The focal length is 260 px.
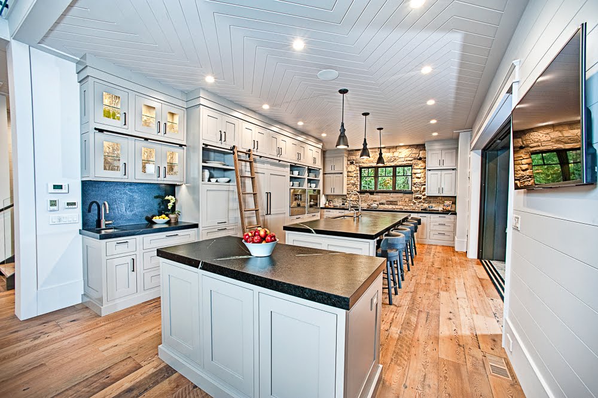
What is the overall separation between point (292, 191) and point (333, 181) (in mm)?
2629

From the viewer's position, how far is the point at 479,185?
5.11m

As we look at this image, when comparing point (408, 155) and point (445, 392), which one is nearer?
point (445, 392)

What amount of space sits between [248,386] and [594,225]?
1.89 m

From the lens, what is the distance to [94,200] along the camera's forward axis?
323 centimetres

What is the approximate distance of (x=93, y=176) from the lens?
2.94m

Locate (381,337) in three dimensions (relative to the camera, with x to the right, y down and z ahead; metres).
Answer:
(0.78, 1.32, 2.45)

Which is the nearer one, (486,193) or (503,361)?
(503,361)

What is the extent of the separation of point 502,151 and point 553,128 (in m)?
4.10

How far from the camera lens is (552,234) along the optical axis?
4.91ft

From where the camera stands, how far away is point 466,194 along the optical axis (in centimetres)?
578

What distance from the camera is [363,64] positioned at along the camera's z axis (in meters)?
2.88

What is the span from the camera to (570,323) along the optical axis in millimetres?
1229

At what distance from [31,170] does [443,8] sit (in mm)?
4162

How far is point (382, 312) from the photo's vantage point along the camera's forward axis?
2.98m

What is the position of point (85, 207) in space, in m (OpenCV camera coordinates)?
(-2.60, 0.10, 3.14)

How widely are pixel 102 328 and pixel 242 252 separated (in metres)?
1.85

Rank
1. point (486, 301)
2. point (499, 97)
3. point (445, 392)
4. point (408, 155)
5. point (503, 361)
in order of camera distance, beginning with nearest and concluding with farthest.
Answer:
point (445, 392) → point (503, 361) → point (499, 97) → point (486, 301) → point (408, 155)

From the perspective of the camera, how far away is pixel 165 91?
11.8 feet

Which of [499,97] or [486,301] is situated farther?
[486,301]

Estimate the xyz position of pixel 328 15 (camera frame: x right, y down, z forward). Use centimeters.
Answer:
(24, -150, 210)

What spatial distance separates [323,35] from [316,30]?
87 millimetres

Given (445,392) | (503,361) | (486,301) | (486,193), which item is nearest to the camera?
(445,392)
